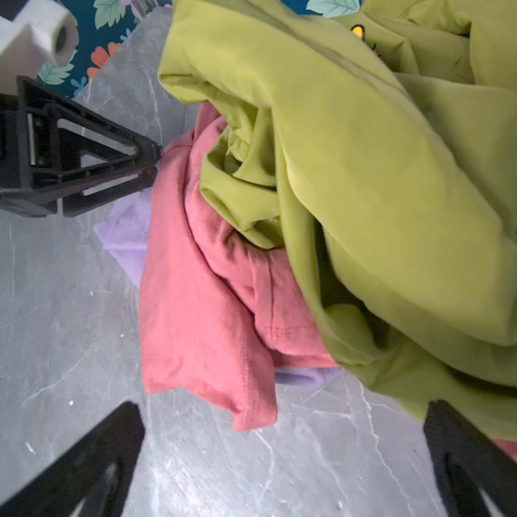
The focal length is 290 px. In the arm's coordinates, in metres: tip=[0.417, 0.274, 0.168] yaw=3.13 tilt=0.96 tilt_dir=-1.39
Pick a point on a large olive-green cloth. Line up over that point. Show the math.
Large olive-green cloth: pixel (379, 160)
Going straight down, the gripper lands at: (327, 408)
Error right in the picture ≈ 0.042 m
Error up in the picture ≈ 0.072 m
Picture right, in the arm's axes = (cos(yaw), sin(yaw)) = (cos(3.13), sin(3.13)) = (-1.000, 0.012)
Picture up, in the arm's axes = (-sin(yaw), cos(yaw)) = (-0.012, -1.000)
Move = error right * picture right + error up * picture up = 0.042 * (-1.000, 0.012) + 0.072 * (-0.012, -1.000) = (-0.043, -0.071) m
Goal = tip + move = (0.417, 0.274) + (-0.043, -0.071) = (0.374, 0.203) m
Length of the move = sqrt((-0.043)^2 + (-0.071)^2) = 0.083 m
Lined up before the move (within 0.02 m)? 0.083 >= 0.02, so no
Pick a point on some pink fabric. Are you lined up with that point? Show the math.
Pink fabric: pixel (226, 324)
Going straight down, the gripper lands at: (327, 408)
Error right in the picture ≈ -0.050 m
Error up in the picture ≈ 0.044 m
Picture right, in the arm's axes = (cos(yaw), sin(yaw)) = (cos(3.13), sin(3.13)) = (-1.000, 0.012)
Picture up, in the arm's axes = (-sin(yaw), cos(yaw)) = (-0.012, -1.000)
Move = error right * picture right + error up * picture up = -0.050 * (-1.000, 0.012) + 0.044 * (-0.012, -1.000) = (0.049, -0.045) m
Goal = tip + move = (0.417, 0.274) + (0.049, -0.045) = (0.466, 0.229) m
Length of the move = sqrt(0.049^2 + (-0.045)^2) = 0.067 m
Lined up (within 0.02 m)? 0.067 >= 0.02, so no
